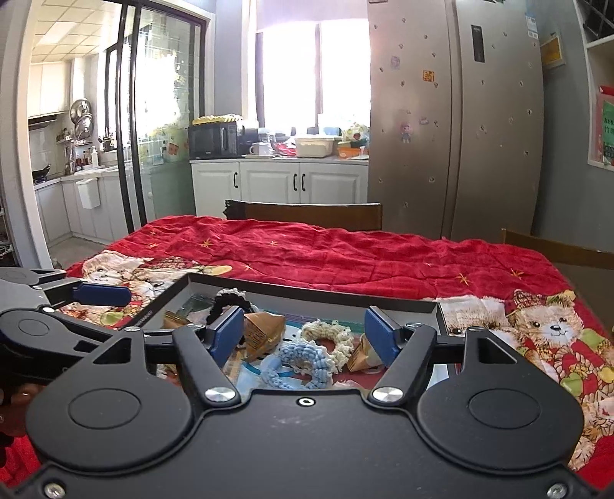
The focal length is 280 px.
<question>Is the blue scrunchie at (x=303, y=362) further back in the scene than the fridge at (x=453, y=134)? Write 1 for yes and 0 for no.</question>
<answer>0</answer>
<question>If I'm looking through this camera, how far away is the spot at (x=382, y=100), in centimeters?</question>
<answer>118.8 cm</answer>
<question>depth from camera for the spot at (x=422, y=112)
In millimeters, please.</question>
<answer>1148 mm</answer>
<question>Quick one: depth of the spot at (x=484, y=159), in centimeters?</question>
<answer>112.4 cm</answer>
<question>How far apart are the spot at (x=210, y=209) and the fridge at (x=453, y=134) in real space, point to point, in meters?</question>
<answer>1.753 m</answer>
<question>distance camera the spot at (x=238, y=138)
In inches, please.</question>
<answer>75.3 in</answer>
